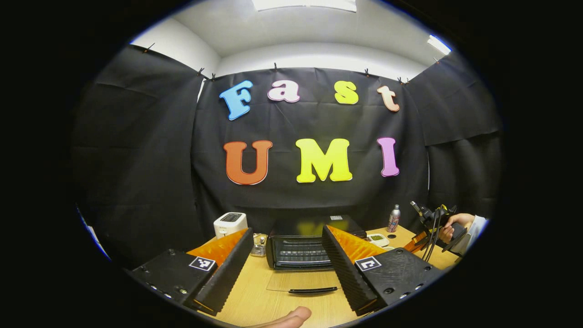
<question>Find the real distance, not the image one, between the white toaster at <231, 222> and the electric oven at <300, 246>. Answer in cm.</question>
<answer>31.5 centimeters</answer>
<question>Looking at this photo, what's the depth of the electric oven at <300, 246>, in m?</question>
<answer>0.522 meters</answer>
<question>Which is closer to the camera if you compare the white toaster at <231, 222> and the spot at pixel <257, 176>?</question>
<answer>The white toaster at <231, 222></answer>
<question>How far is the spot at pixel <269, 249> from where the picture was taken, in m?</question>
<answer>0.384 meters</answer>
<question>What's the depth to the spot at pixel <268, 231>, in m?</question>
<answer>0.800 meters</answer>
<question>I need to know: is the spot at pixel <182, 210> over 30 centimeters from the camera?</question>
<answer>Yes</answer>
